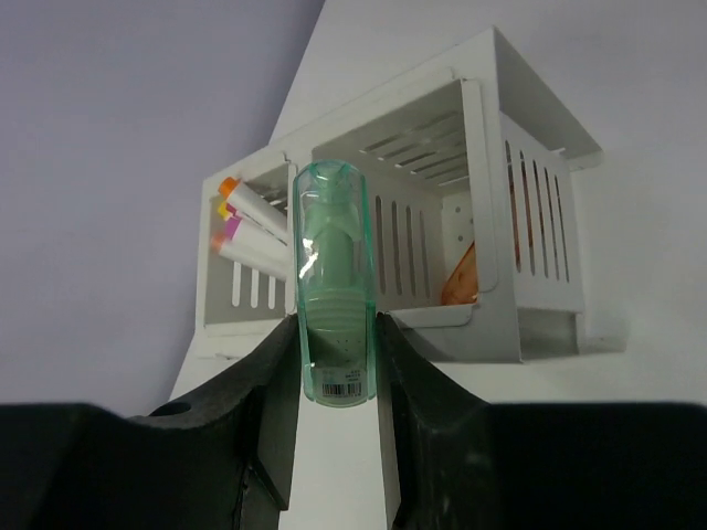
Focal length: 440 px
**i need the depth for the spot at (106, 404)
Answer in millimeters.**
516 millimeters

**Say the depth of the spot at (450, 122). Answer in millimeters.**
166 millimeters

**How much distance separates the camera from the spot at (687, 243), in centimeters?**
20.1 centimeters

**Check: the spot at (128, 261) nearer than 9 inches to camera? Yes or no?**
No

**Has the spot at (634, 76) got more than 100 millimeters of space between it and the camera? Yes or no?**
Yes

